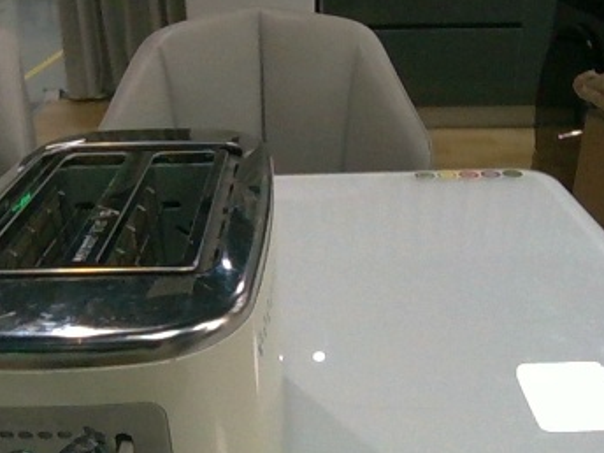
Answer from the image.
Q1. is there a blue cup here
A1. No.

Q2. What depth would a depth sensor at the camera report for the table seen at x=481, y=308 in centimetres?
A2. 61.5

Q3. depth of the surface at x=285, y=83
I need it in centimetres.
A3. 106.5

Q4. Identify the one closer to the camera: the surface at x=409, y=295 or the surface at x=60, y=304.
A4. surface at x=60, y=304

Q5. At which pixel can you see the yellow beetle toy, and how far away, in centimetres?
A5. No yellow beetle toy in view.

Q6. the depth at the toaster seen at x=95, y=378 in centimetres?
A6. 25.0

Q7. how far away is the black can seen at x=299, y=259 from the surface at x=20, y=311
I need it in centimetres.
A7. Not in view.

